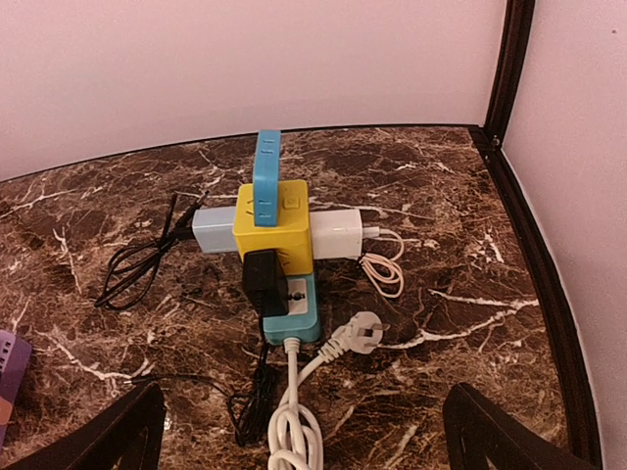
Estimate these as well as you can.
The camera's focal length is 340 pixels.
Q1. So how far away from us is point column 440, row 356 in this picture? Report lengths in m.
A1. 0.262 m

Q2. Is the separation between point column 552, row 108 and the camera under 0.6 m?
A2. Yes

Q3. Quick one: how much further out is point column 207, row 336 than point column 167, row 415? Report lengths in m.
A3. 0.047 m

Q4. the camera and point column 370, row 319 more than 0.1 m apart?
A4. Yes

